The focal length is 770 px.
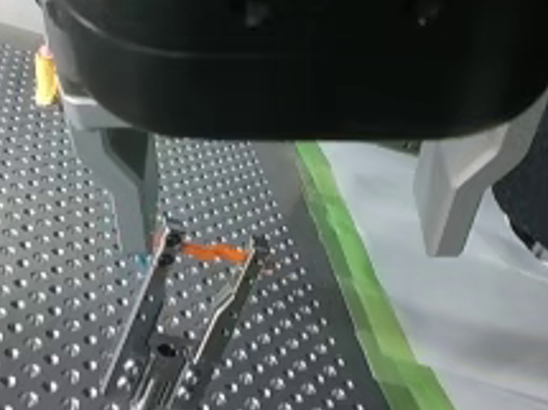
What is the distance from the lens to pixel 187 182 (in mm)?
634

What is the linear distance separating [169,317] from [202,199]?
169 millimetres

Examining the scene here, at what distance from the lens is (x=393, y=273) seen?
0.638 meters

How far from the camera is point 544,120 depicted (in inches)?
36.41

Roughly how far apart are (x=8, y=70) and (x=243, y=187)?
24.5cm

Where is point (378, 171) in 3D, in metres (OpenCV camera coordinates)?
(0.112, -0.036, 0.840)

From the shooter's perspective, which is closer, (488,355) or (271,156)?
(488,355)

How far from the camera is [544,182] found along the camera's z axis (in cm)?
90.9

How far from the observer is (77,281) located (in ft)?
1.509

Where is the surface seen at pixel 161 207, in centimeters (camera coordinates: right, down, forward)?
(-8.4, 0.2, 57.9)

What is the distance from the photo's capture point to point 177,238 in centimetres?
21.8

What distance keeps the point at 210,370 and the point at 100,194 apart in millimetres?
346

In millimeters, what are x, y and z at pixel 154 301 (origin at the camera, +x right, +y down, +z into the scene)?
(-35, 28, 223)

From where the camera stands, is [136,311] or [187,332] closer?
[136,311]

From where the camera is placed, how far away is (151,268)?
0.711ft

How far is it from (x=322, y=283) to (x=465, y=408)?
13.1cm

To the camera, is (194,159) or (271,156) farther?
(271,156)

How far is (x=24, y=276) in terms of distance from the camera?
0.444 meters

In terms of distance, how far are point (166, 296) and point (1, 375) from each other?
132 mm

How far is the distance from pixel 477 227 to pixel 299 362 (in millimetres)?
434

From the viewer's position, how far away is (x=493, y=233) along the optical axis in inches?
34.21

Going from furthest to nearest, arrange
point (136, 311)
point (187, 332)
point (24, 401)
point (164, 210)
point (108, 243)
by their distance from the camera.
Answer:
1. point (164, 210)
2. point (108, 243)
3. point (187, 332)
4. point (24, 401)
5. point (136, 311)

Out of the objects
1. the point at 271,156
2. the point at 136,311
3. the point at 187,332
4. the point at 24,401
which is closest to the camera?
the point at 136,311
